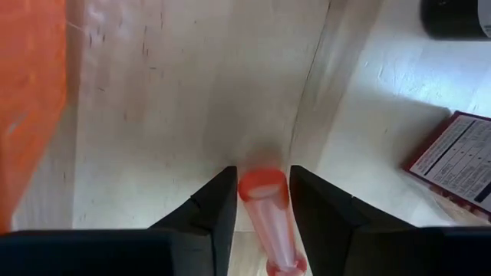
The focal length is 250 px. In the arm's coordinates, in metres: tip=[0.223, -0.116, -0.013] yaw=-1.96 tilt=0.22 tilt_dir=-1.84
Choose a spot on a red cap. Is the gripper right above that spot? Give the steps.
Red cap: pixel (249, 182)
Going straight down, the gripper lands at: (268, 178)
Error right in the image ≈ -0.009 m
Error up in the image ≈ 0.002 m
Image right, in the arm's axes = (cos(yaw), sin(yaw)) = (cos(-1.96), sin(-1.96)) = (-0.379, -0.925)
Image up, in the arm's axes = (-sin(yaw), cos(yaw)) = (0.925, -0.379)
Move = error right × image right + error up × image up = -0.009 × (-0.379, -0.925) + 0.002 × (0.925, -0.379) = (0.005, 0.008) m
Goal = tip + move = (0.223, -0.116) + (0.005, 0.008) = (0.228, -0.108) m
Distance to move = √(0.005² + 0.008²) = 0.009 m
Lined up (within 0.02 m)? 0.009 < 0.02, so yes
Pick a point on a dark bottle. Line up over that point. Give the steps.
Dark bottle: pixel (456, 18)
Going straight down, the gripper lands at: (268, 178)
Error right in the image ≈ 0.065 m
Error up in the image ≈ 0.065 m
Image right, in the arm's axes = (cos(yaw), sin(yaw)) = (cos(-1.96), sin(-1.96)) = (-0.379, -0.925)
Image up, in the arm's axes = (-sin(yaw), cos(yaw)) = (0.925, -0.379)
Move = error right × image right + error up × image up = 0.065 × (-0.379, -0.925) + 0.065 × (0.925, -0.379) = (0.035, -0.085) m
Goal = tip + move = (0.223, -0.116) + (0.035, -0.085) = (0.258, -0.201) m
Distance to move = √(0.035² + (-0.085)²) = 0.092 m
Lined up to begin with (within 0.02 m)? 0.092 ≥ 0.02, so no
